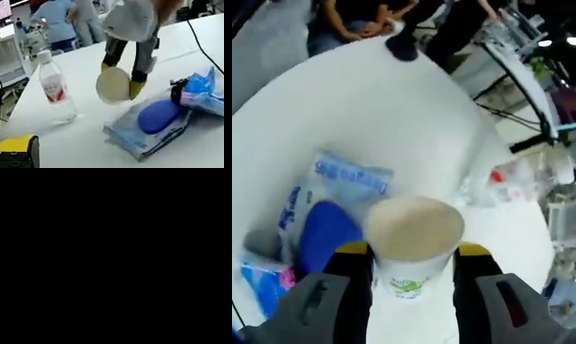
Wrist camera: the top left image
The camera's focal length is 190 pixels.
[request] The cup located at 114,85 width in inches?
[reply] 2.6
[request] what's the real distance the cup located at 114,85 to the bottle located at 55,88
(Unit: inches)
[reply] 5.6
